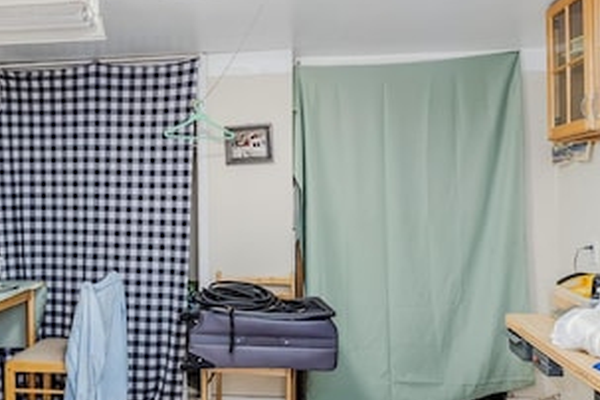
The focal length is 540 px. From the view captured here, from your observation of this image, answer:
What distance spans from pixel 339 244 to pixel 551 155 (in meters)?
1.30

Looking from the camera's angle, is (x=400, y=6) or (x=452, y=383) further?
(x=452, y=383)

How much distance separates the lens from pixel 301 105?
318 cm

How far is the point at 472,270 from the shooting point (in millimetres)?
3221

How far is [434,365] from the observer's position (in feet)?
10.4

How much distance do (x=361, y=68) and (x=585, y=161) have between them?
1.24m

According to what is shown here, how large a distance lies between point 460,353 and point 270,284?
1133mm

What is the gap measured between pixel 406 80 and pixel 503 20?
1.87 feet

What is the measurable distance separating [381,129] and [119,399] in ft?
6.77

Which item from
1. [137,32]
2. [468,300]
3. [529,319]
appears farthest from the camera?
[468,300]

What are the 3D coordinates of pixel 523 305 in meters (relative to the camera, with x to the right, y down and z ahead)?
(1.21, 0.60, 3.21)

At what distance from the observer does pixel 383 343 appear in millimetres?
3139

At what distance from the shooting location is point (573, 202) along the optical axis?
3149 millimetres

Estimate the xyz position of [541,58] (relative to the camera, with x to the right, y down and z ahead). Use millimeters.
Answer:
(1321, -789, 3318)

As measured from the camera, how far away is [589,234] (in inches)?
118

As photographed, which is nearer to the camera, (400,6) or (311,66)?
(400,6)

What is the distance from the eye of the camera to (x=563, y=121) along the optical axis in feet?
8.36

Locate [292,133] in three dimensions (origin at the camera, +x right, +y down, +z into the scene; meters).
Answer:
(-0.07, -0.38, 3.16)

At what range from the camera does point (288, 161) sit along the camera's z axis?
123 inches

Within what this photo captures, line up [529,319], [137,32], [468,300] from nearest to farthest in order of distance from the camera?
[529,319] → [137,32] → [468,300]

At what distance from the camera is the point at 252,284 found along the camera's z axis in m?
2.97

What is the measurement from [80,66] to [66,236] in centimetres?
101
